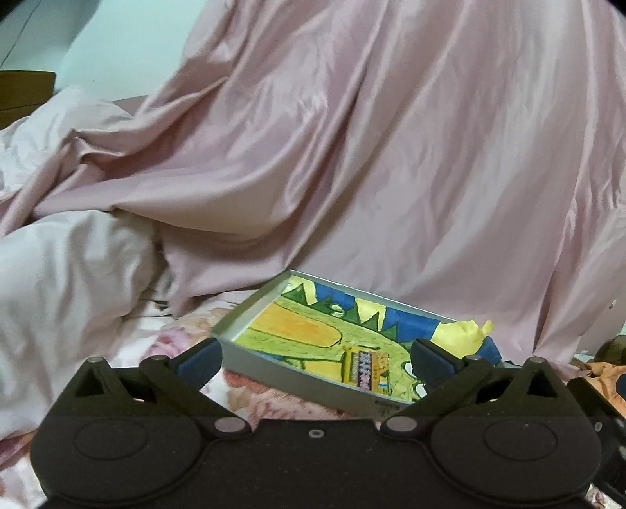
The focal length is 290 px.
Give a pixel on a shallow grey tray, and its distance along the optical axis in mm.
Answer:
(250, 366), 263 mm

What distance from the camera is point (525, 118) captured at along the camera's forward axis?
360mm

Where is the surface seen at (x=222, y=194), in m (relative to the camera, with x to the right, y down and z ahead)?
(-0.110, -0.089, 0.325)

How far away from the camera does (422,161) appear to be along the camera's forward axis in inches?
19.20

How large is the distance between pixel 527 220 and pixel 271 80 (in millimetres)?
520

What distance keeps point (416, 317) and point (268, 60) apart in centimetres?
49.5

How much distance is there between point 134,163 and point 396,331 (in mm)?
509

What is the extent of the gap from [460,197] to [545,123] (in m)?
0.230

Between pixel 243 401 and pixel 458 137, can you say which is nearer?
pixel 243 401

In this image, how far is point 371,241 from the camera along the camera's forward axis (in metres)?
0.530

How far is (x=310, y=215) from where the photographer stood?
445 mm

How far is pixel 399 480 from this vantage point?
4.3 cm

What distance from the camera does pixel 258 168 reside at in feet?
1.144

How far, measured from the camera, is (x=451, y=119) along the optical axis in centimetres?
44.8

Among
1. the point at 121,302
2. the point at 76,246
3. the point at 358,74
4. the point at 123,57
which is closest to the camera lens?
the point at 76,246

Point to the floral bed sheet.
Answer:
(184, 341)

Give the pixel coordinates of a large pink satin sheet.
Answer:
(372, 157)

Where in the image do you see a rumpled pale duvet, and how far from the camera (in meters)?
[71,266], 0.222 meters

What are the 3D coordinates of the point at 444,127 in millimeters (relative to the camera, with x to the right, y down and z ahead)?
(237, -264, 459)

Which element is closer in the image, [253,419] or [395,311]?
[253,419]

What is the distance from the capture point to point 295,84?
41.0 centimetres
